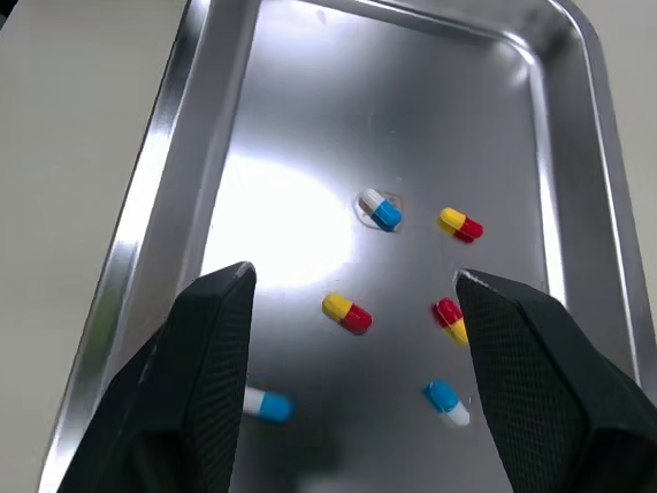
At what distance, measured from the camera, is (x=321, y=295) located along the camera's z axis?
0.18m

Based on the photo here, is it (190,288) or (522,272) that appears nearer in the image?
(190,288)

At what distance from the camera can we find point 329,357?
0.577 ft

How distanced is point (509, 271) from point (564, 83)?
111 mm

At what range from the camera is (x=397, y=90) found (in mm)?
232

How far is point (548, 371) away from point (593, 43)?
0.24 meters

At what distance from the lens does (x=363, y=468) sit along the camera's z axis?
16.4cm

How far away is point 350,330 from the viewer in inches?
7.14

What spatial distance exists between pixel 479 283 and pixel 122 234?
4.67 inches

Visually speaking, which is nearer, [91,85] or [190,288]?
[190,288]

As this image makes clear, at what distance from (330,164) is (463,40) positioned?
0.390 ft

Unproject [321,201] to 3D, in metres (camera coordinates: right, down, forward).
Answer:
(-0.003, -0.020, 0.199)

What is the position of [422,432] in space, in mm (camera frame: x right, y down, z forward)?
(36, 72, 172)

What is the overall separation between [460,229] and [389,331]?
0.199 feet

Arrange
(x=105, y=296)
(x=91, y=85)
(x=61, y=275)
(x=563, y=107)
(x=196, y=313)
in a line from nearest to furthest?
(x=196, y=313)
(x=105, y=296)
(x=61, y=275)
(x=91, y=85)
(x=563, y=107)

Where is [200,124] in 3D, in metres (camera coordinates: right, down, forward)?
(-0.056, -0.053, 0.196)

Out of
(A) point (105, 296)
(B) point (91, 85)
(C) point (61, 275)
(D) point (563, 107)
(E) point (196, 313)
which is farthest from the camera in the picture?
(D) point (563, 107)

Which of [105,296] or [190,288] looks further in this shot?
[105,296]

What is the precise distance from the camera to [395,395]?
0.18 m

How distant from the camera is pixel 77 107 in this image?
0.19m

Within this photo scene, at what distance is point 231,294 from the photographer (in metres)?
0.08

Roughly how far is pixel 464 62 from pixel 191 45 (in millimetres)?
147

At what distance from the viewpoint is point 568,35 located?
242 mm
